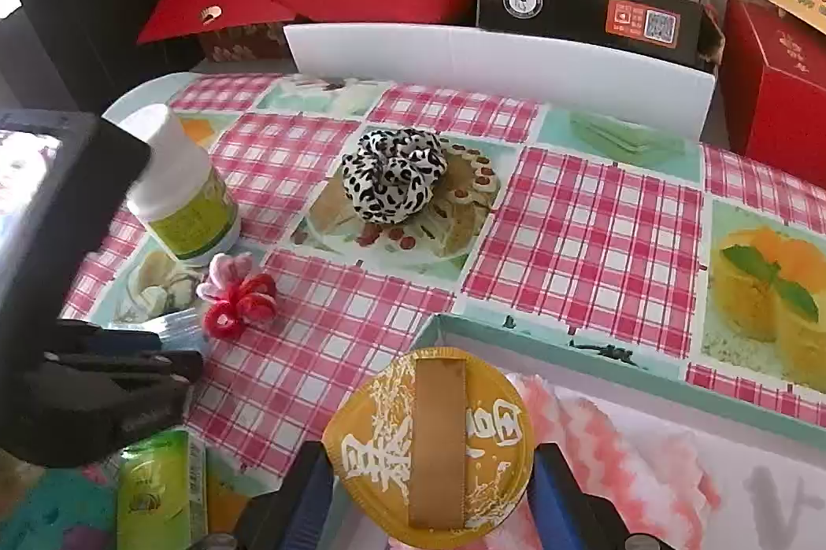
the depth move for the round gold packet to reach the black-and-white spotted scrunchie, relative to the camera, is farther
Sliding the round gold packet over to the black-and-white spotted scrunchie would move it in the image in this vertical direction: up.
